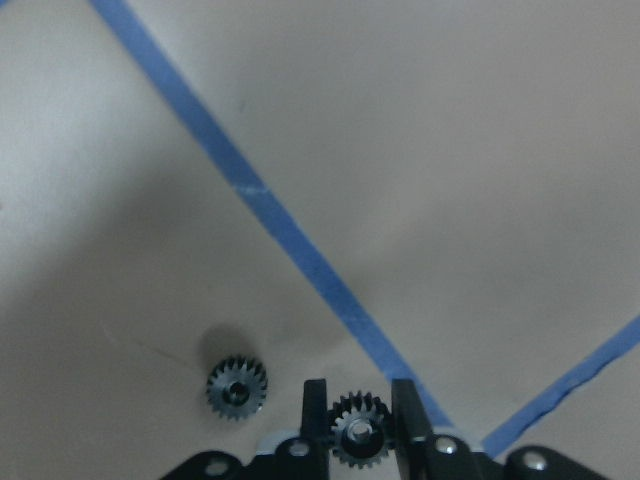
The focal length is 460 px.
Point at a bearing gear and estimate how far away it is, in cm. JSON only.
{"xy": [236, 384], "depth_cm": 16.9}
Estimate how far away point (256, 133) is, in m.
0.167
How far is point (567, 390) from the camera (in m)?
0.187
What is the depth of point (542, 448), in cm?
10.7
